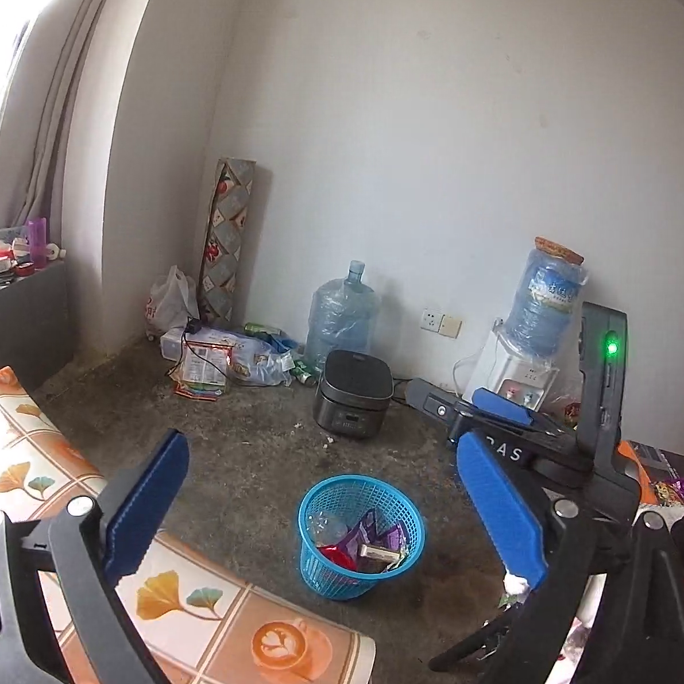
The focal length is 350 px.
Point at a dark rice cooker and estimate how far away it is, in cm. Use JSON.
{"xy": [354, 402], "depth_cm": 103.7}
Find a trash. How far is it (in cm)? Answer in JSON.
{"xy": [365, 545], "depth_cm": 59.2}
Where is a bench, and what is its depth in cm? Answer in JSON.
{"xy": [32, 488], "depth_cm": 23.5}
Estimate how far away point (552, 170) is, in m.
1.09
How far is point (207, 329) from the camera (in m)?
1.38
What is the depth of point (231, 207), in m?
1.31
